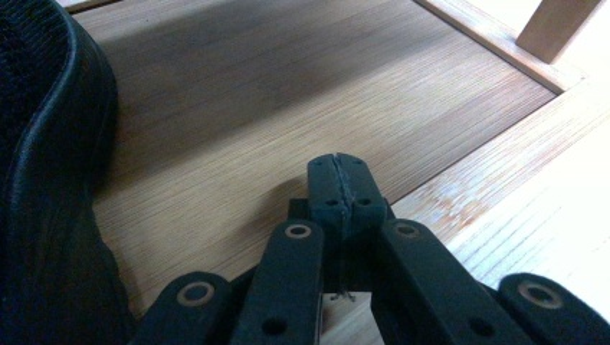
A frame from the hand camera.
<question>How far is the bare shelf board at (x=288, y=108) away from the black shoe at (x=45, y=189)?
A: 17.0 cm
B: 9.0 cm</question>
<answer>B: 9.0 cm</answer>
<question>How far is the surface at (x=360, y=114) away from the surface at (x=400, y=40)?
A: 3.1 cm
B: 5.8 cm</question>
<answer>B: 5.8 cm</answer>
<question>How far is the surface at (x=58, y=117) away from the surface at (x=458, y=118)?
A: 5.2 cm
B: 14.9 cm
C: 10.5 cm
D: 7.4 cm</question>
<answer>B: 14.9 cm</answer>
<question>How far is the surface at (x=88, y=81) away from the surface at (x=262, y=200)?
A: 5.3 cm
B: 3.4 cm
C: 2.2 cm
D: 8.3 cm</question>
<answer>D: 8.3 cm</answer>
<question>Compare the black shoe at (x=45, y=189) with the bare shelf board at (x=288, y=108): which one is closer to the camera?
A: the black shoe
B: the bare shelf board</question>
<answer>A: the black shoe</answer>
